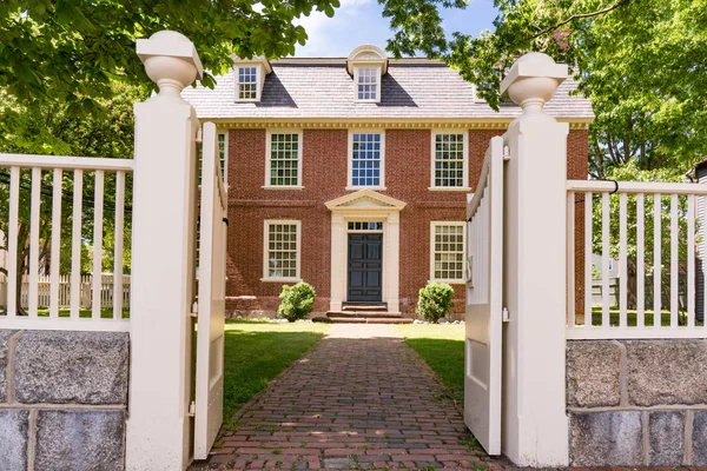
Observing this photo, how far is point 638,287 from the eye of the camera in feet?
12.8

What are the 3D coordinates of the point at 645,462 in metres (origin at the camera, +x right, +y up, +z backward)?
(1.89, -1.47, -3.62)

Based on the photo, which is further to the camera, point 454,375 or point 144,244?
point 454,375

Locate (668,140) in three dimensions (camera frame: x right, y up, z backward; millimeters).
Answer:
(8549, 2573, -15117)

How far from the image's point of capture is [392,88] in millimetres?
19375

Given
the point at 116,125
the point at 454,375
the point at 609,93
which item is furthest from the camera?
the point at 116,125

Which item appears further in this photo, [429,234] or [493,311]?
[429,234]

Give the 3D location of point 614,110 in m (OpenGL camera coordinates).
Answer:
(10.27, 4.94, -21.92)

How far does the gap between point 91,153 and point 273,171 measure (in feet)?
18.6

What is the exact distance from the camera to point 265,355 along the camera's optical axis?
8938 mm

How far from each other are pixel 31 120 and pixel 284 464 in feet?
25.6

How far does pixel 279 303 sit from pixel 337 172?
185 inches

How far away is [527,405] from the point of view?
139 inches

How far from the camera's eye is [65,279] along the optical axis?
799 inches

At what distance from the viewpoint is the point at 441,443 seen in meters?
4.11

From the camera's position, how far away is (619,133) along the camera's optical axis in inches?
1019

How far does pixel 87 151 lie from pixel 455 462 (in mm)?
16877

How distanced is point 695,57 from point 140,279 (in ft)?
43.6

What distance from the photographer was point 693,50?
12.2m

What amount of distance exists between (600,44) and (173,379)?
10.3 m

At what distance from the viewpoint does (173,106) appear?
3475 millimetres

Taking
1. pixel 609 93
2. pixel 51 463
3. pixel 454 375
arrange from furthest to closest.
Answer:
1. pixel 609 93
2. pixel 454 375
3. pixel 51 463

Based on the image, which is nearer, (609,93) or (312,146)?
(609,93)
